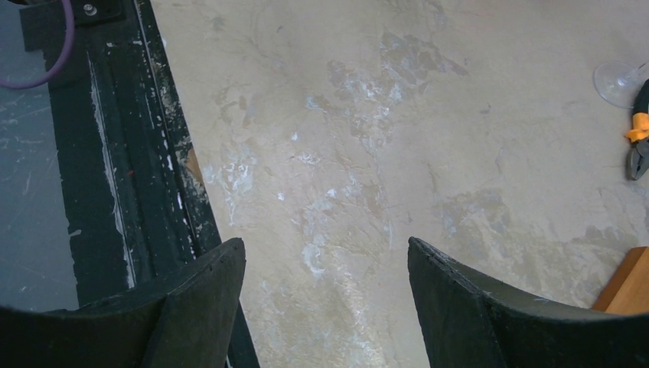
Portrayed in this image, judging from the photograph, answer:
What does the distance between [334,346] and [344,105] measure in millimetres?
257

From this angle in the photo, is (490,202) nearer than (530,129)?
Yes

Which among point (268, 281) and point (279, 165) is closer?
point (268, 281)

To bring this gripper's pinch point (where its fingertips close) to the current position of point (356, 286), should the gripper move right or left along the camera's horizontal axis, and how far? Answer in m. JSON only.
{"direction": "right", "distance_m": 0.027}

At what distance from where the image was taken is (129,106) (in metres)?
0.376

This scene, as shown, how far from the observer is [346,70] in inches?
15.82

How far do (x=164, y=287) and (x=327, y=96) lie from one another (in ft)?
1.094

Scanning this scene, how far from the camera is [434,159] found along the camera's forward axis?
1.223 feet

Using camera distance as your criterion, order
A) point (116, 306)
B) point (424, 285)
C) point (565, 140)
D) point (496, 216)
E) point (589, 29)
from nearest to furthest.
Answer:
point (116, 306) → point (424, 285) → point (496, 216) → point (565, 140) → point (589, 29)

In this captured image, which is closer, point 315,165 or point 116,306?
point 116,306

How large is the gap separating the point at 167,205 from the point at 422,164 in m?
0.277

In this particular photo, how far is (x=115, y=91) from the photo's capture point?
38.1cm

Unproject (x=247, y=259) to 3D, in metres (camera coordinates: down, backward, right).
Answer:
(0.070, -0.331, -0.083)

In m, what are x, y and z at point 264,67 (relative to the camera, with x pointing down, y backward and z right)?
(-0.145, -0.397, -0.080)

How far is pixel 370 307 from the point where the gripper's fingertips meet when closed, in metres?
0.201

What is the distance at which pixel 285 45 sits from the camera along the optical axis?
0.408 metres

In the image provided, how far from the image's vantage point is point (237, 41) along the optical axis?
0.406m

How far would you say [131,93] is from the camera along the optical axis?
381mm

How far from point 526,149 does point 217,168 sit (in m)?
0.351

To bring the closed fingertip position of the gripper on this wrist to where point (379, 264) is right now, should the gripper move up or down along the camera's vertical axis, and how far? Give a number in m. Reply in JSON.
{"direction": "down", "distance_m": 0.050}

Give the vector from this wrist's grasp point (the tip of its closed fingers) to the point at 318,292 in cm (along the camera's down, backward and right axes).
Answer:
(7.5, -17.7, -1.0)

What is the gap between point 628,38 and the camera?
0.440 m

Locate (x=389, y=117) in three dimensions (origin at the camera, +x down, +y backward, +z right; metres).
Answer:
(-0.082, -0.385, 0.068)

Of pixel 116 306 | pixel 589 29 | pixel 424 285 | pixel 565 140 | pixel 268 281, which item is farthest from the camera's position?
pixel 589 29

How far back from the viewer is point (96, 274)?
1.043 ft

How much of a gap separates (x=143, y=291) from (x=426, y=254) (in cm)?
9.1

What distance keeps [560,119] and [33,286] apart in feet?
1.946
